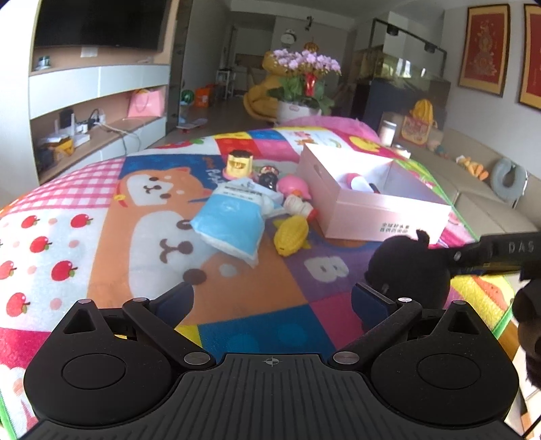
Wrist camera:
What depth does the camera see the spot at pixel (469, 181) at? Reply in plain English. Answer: From the viewpoint of this photo, the spot at pixel (469, 181) is 1.22 m away.
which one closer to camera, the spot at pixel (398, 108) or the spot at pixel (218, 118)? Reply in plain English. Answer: Looking at the spot at pixel (398, 108) and the spot at pixel (218, 118), what sits nearer the lens is the spot at pixel (398, 108).
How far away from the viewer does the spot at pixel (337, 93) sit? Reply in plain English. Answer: The distance between the camera and the spot at pixel (337, 93) comes out to 3.63 m.
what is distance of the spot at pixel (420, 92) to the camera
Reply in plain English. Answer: The depth of the spot at pixel (420, 92) is 1.97 m.
